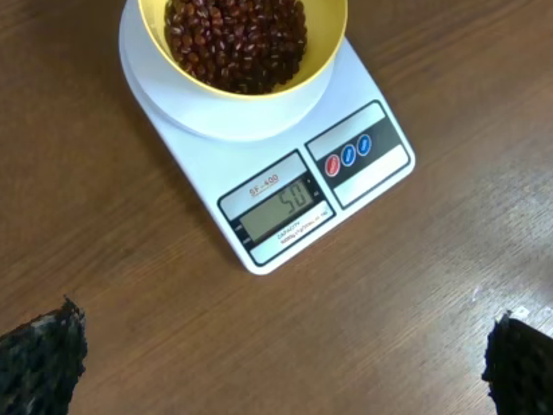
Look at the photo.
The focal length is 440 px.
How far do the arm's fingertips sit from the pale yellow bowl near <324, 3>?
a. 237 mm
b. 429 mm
a. 237 mm
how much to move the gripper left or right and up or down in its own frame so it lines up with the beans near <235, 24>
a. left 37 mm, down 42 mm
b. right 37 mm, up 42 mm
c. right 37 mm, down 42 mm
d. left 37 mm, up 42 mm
d. left 37 mm, up 42 mm
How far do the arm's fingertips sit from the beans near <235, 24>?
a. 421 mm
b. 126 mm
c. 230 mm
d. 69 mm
c. 230 mm
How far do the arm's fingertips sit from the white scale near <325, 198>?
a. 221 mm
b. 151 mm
a. 221 mm
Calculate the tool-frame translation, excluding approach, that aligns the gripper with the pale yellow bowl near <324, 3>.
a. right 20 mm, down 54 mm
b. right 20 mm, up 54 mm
b. right 20 mm, up 54 mm
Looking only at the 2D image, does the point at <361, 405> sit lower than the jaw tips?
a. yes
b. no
a. yes
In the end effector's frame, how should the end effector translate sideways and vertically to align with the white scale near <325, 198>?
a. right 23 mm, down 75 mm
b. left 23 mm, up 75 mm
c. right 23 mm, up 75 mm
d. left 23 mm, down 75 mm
a. right 23 mm, down 75 mm
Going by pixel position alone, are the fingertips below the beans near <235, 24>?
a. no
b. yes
b. yes
